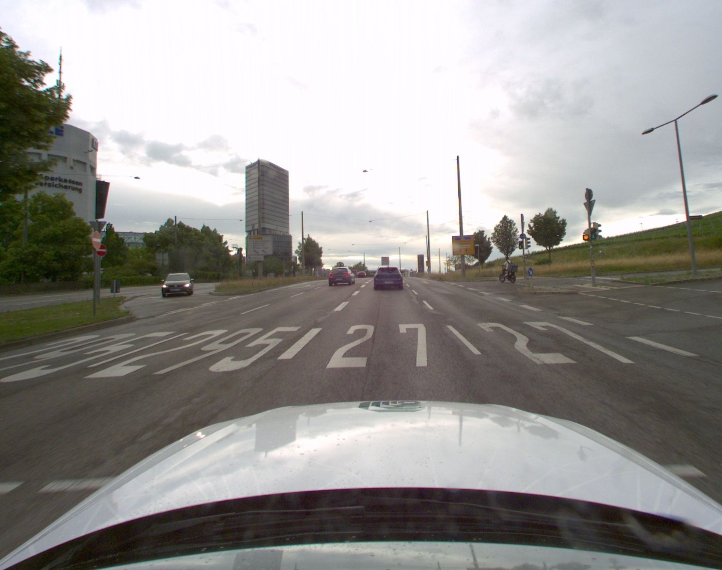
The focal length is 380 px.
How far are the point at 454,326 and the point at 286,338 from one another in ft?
12.7

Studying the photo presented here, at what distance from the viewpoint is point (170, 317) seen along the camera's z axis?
45.0ft

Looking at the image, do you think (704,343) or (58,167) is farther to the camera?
(58,167)

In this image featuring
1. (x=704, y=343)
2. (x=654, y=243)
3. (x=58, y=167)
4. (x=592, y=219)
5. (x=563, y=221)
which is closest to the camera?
(x=704, y=343)

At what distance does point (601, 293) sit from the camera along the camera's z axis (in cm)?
1476

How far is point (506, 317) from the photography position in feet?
33.4

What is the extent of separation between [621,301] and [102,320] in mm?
16534

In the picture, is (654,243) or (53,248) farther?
(654,243)

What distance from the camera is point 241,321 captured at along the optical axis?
11470 mm

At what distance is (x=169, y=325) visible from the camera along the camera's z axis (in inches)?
456

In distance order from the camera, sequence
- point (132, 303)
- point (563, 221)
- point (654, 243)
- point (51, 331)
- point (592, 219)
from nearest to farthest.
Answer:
point (51, 331) < point (592, 219) < point (132, 303) < point (563, 221) < point (654, 243)

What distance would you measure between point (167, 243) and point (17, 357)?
6288 cm

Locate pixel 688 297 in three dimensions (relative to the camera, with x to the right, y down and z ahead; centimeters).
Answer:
(1089, 42, 1197)

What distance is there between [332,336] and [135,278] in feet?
162

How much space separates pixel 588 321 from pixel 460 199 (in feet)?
89.4

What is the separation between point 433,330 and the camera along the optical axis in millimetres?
8469

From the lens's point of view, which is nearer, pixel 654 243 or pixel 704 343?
pixel 704 343

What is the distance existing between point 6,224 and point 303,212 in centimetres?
5799

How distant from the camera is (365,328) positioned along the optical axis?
9.10 m

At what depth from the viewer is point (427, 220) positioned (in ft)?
214

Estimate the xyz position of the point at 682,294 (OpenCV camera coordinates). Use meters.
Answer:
(11.33, 0.34, 12.71)

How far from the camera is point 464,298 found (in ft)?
51.0

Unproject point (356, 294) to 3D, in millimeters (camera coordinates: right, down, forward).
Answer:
(-158, 461, 19176)
